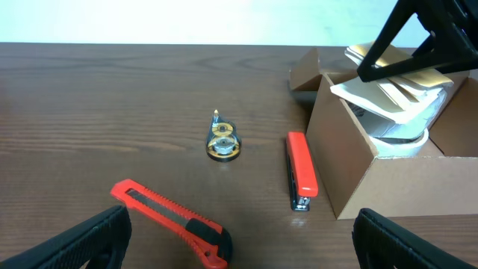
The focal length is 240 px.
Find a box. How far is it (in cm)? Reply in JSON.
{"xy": [423, 185], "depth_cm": 21.9}
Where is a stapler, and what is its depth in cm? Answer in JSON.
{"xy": [302, 179], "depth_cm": 24.0}
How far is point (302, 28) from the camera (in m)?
0.569
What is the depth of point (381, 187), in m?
0.218
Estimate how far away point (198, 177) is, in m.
0.287
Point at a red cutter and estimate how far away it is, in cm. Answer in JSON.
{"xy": [203, 234], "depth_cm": 22.4}
